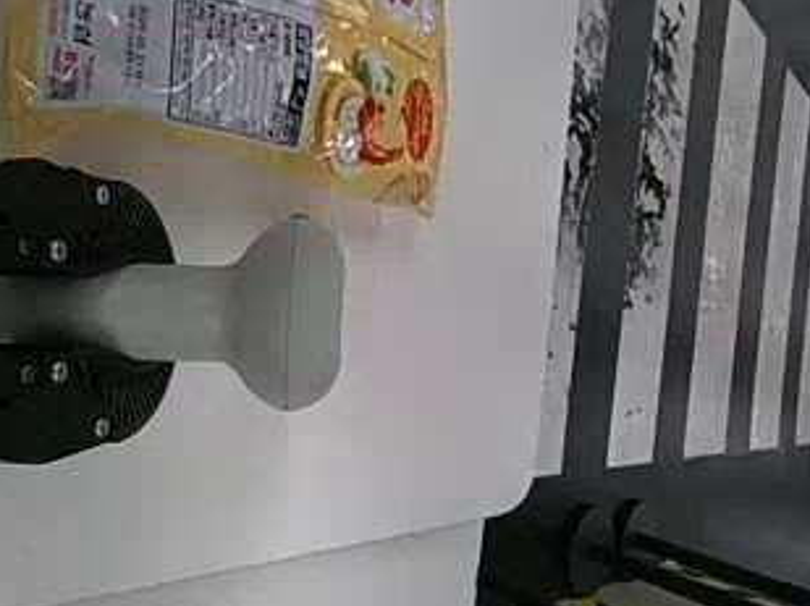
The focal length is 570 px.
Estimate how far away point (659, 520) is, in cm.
249.1
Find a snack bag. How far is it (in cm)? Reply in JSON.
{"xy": [292, 80], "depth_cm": 26.5}
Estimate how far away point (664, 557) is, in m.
2.203
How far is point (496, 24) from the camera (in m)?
0.448
